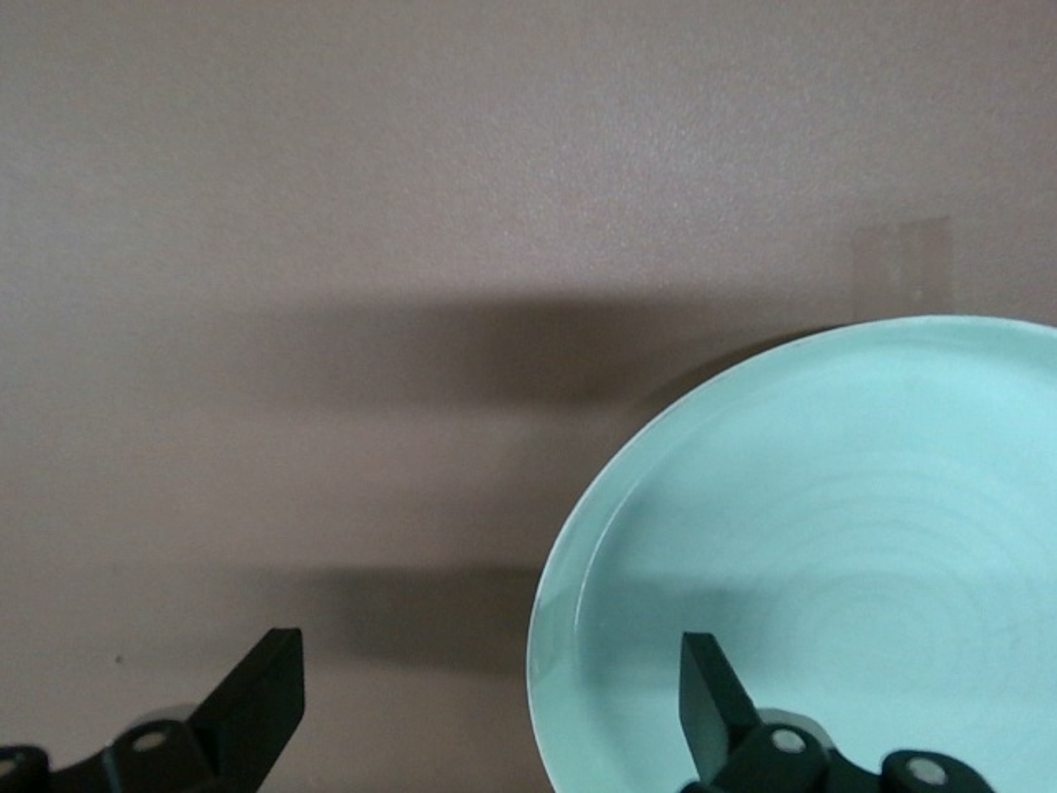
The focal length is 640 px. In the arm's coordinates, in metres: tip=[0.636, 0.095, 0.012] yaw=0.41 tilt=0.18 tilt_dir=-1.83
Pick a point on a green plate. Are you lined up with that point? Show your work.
Green plate: pixel (838, 508)
Spot straight below the gripper: (508, 595)
Offset right in the image ≈ 0.089 m
Offset up in the image ≈ 0.031 m
Image right, in the arm's axes = (cos(yaw), sin(yaw)) = (cos(0.41), sin(0.41)) = (0.917, 0.399)
Image up, in the arm's axes = (-sin(yaw), cos(yaw)) = (-0.399, 0.917)
Move = offset right * image right + offset up * image up = 0.089 * (0.917, 0.399) + 0.031 * (-0.399, 0.917) = (0.069, 0.064) m
New position = tip + move = (0.636, 0.095) + (0.069, 0.064) = (0.705, 0.159) m
Distance to move = sqrt(0.069^2 + 0.064^2) = 0.094 m
Lined up (within 0.02 m)? 0.094 >= 0.02, so no
